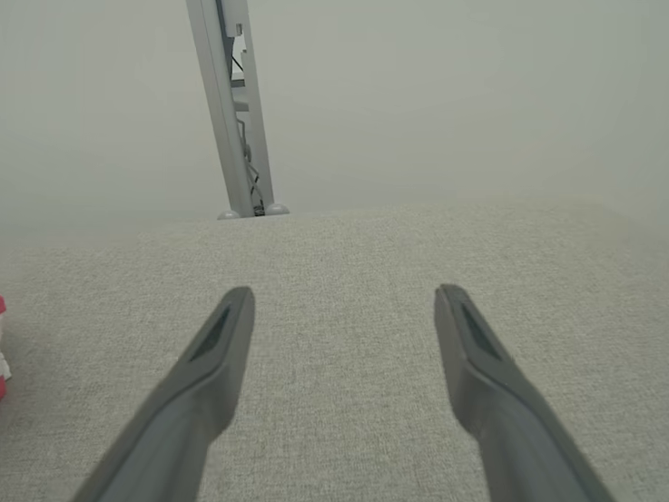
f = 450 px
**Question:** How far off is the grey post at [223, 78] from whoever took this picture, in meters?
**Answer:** 0.631 m

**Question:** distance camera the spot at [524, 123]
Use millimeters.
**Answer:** 691 mm

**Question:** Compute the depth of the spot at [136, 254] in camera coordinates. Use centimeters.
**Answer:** 35.4 cm

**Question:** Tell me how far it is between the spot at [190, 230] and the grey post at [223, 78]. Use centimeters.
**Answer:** 33.1 cm

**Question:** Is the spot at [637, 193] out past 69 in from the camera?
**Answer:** No

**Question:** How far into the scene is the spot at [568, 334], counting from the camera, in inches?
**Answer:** 9.9 in

